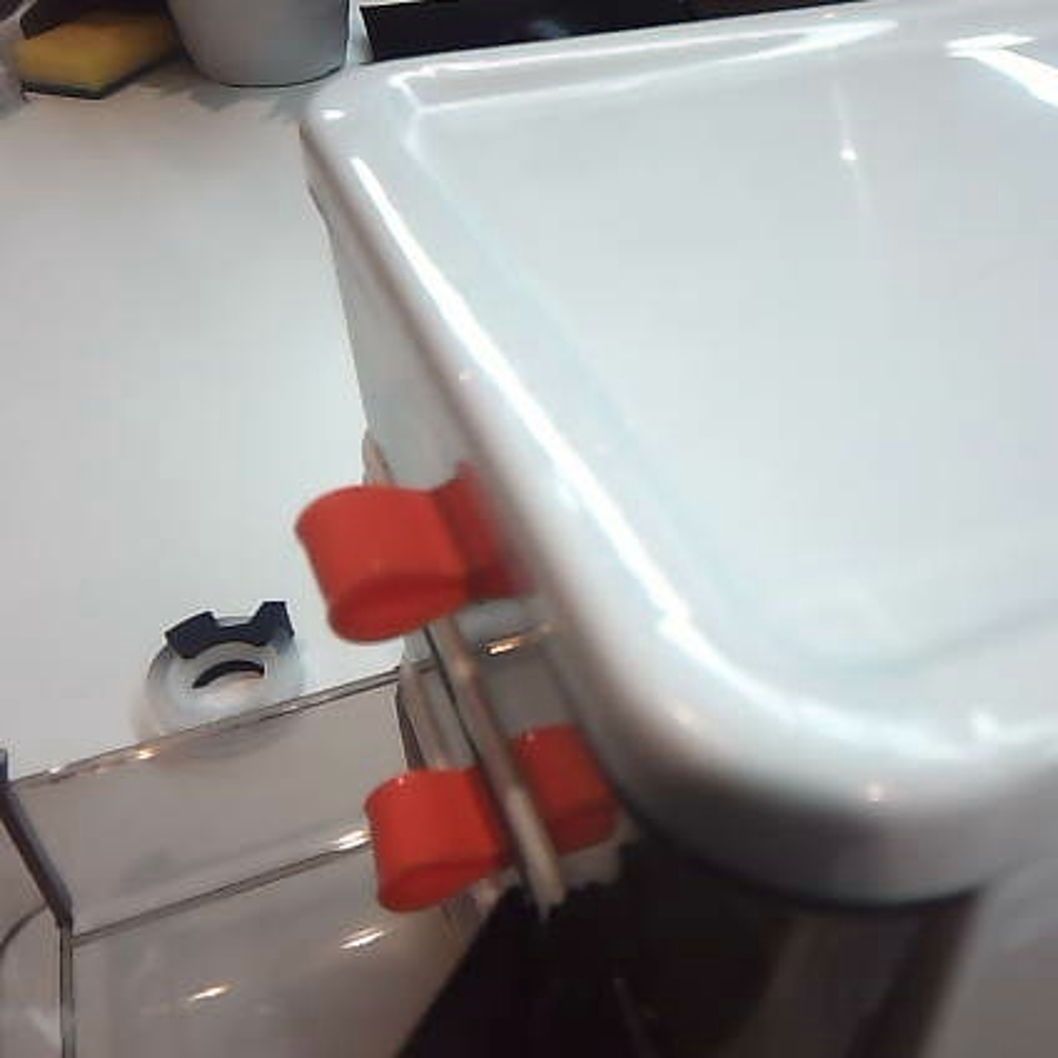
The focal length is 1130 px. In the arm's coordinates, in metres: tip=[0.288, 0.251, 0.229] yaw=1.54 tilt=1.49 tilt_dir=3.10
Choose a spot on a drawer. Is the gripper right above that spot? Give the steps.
Drawer: pixel (889, 350)
Where the gripper would land: (547, 937)
Gap right in the picture ≈ 0.027 m
Gap up in the picture ≈ 0.035 m
Picture right, in the arm's axes = (cos(yaw), sin(yaw)) = (cos(1.54), sin(1.54)) = (0.031, 1.000)
Picture up, in the arm's axes = (-sin(yaw), cos(yaw)) = (-1.000, 0.031)
Move = gap right × picture right + gap up × picture up = 0.027 × (0.031, 1.000) + 0.035 × (-1.000, 0.031) = (-0.034, 0.028) m
New position = tip + move = (0.288, 0.251) + (-0.034, 0.028) = (0.254, 0.279) m
Distance to move = √((-0.034)² + 0.028²) = 0.044 m
Lined up (within 0.02 m)? 0.044 ≥ 0.02, so no
